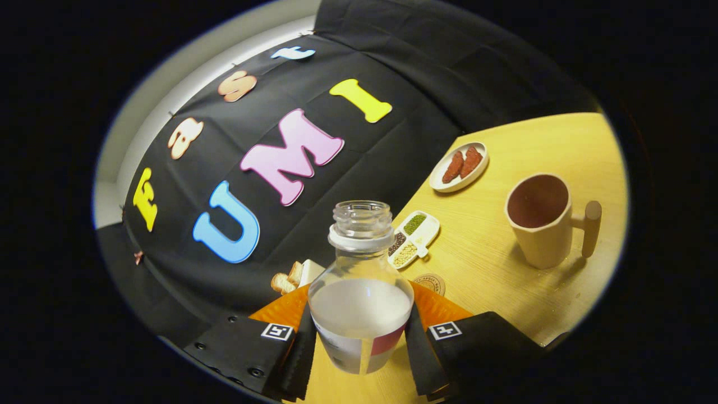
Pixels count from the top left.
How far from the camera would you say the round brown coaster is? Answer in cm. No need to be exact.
about 31 cm
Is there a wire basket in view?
no
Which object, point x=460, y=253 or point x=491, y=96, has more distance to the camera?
point x=491, y=96
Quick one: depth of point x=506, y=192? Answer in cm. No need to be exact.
about 30 cm
